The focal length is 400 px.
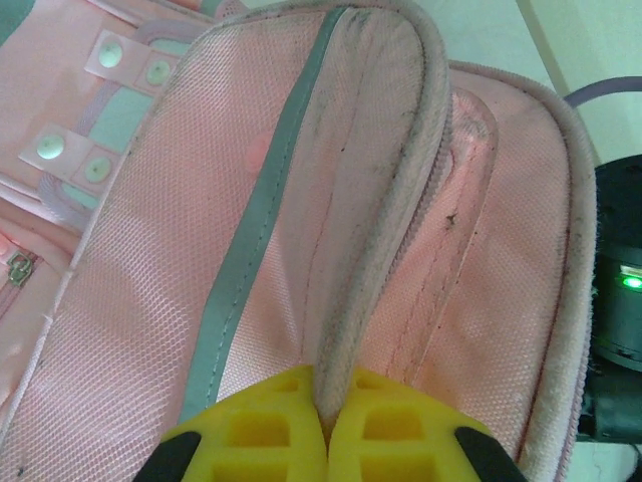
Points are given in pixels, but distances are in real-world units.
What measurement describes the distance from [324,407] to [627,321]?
12.2cm

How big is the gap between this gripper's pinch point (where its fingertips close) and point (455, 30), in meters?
0.50

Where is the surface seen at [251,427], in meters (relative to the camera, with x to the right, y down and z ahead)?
(-0.013, 0.033, 0.070)

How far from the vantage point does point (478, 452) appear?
2.24 inches

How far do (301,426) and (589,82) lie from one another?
0.65 m

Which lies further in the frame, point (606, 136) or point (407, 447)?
point (606, 136)

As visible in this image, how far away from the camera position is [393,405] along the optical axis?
7.2 cm

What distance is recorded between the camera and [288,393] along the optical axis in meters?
0.08

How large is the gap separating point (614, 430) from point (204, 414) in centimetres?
17.7

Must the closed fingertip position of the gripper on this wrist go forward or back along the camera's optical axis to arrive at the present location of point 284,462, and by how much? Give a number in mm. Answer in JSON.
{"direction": "back", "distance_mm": 36}

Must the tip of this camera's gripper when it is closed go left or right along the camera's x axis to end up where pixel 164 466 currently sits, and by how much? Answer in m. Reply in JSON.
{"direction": "left", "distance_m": 0.024}

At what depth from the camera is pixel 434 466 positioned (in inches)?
2.25

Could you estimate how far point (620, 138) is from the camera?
52.5cm

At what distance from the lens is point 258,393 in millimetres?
77

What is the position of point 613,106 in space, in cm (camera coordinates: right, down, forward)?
(39.1, -17.8, 52.2)

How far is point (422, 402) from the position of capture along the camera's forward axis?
72mm

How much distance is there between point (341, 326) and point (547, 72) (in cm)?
58.5

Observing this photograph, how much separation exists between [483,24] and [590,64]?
0.17 metres

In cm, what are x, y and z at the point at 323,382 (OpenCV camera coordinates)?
(0.0, 2.7, 7.5)

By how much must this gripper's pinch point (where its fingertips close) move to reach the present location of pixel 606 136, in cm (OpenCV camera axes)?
(38.9, -17.8, 44.1)

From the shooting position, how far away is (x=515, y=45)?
508mm

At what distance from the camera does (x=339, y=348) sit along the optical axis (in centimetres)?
7.5

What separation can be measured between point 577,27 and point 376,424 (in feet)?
2.15

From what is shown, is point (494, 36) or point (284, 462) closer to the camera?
point (284, 462)
